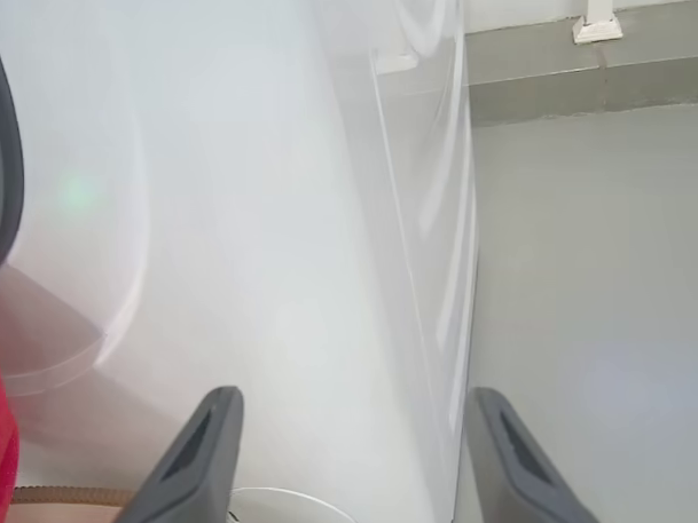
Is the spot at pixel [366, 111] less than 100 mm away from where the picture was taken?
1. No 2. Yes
1
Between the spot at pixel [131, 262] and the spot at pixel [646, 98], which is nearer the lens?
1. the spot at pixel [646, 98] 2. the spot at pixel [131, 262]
2
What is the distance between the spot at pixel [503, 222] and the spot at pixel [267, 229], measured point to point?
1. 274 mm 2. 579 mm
2
